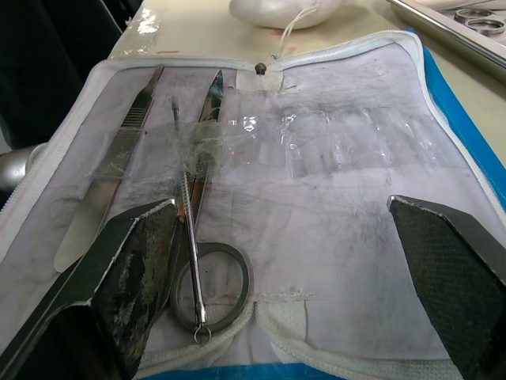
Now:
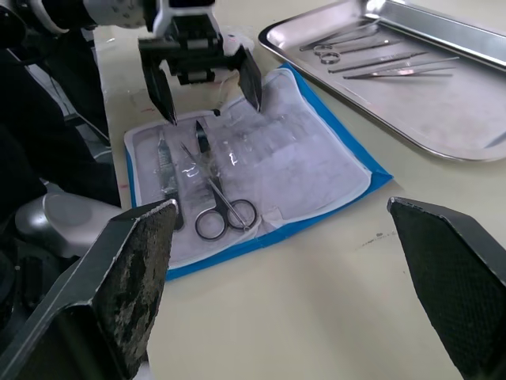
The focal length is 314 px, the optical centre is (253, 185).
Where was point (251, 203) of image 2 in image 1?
[244, 261]
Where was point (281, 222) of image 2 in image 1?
[296, 348]
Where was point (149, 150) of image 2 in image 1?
[119, 98]
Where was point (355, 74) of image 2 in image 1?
out of view
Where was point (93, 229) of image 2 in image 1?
hidden
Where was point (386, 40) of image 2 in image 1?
out of view
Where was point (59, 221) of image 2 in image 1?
hidden
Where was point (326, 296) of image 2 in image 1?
out of view
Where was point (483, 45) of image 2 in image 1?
out of view
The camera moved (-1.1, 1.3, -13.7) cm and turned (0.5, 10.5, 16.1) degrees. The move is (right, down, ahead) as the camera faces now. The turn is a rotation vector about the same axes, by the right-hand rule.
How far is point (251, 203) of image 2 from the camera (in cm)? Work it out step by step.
Same point in image 1: (244, 261)
Lens distortion: small
With the camera's turn undone = (244, 261) rotated by (-0.5, -10.5, -16.1) degrees = (209, 273)
Parallax in y = 273 − 203 = 70 px
Pixels from centre = 273 − 185 = 88 px
Depth = (focal length × move down − pixels from centre × move ahead) / parallax = (314 × 1.3 − 88 × (-13.7)) / 70 = (408.2 − (-1205.6)) / 70 = 1613.8 / 70 = 23.1 cm
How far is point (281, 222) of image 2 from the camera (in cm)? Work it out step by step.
Same point in image 1: (296, 348)
Lens distortion: small
With the camera's turn undone = (296, 348) rotated by (-0.5, -10.5, -16.1) degrees = (282, 338)
Parallax in y = 338 − 222 = 116 px
Pixels from centre = 338 − 185 = 153 px
Depth = (focal length × move down − pixels from centre × move ahead) / parallax = (314 × 1.3 − 153 × (-13.7)) / 116 = (408.2 − (-2096.1)) / 116 = 2504.3 / 116 = 21.6 cm
